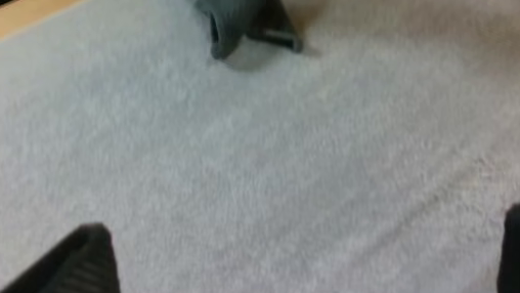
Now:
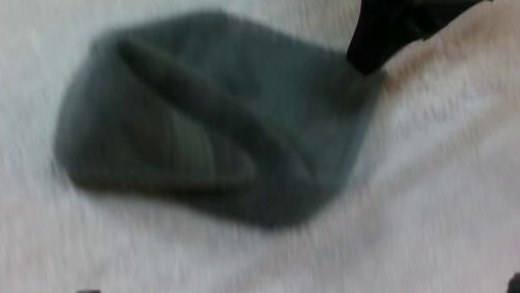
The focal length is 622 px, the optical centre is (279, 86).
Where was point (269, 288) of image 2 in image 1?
out of view
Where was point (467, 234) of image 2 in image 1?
out of view
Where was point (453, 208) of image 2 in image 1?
out of view
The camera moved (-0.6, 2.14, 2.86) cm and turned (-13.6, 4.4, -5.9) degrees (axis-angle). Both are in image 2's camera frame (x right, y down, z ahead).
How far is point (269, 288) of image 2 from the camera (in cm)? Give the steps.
In image 1: out of view, so can't triangulate
Depth by eye ~ 36.5 cm
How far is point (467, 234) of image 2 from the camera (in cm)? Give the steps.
In image 1: out of view, so can't triangulate
Depth by eye ~ 39.7 cm
